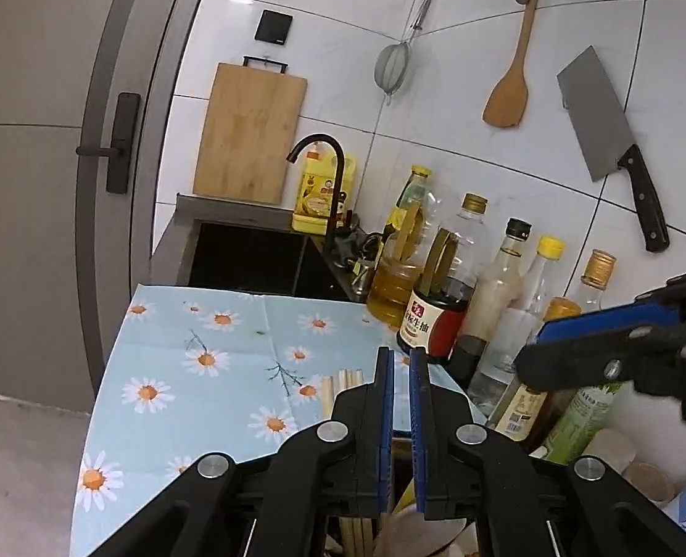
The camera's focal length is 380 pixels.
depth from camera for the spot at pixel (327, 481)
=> 7.2 cm
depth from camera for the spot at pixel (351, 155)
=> 108.5 cm
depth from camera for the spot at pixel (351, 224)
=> 107.8 cm
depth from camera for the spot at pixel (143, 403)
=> 35.5 cm
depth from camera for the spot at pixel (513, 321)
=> 43.0 cm
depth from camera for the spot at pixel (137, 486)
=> 26.1 cm
